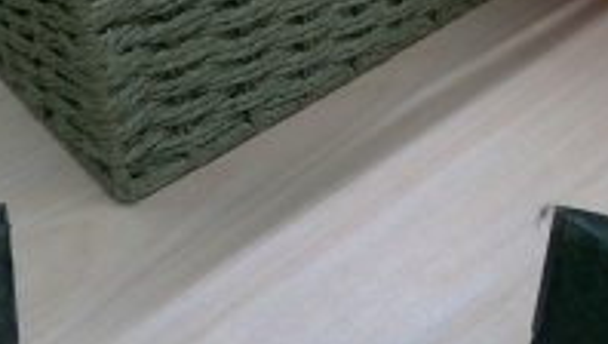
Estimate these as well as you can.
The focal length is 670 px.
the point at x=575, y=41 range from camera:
31.2 centimeters.
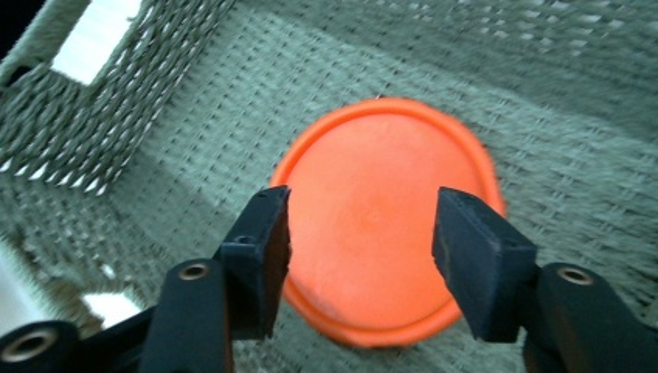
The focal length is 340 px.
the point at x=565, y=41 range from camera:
18.8 centimeters.
